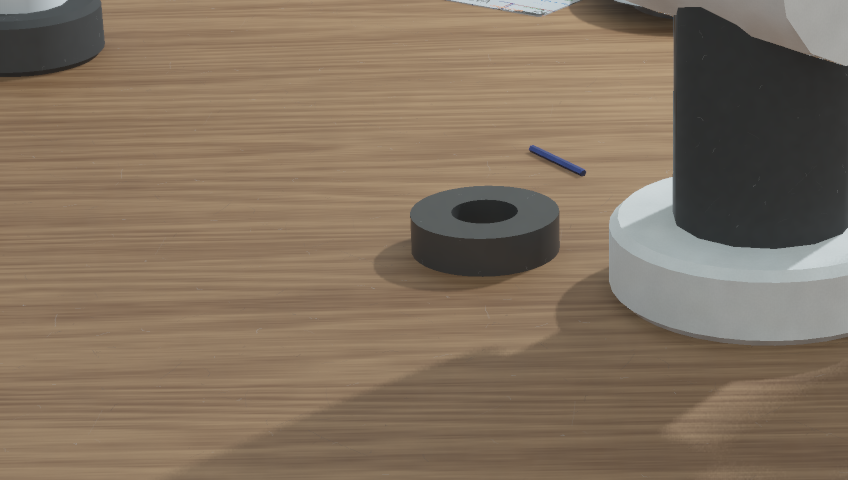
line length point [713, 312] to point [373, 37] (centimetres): 51
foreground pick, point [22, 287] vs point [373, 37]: point [22, 287]
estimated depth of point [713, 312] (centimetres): 98
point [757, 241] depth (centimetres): 99
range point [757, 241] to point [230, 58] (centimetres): 50
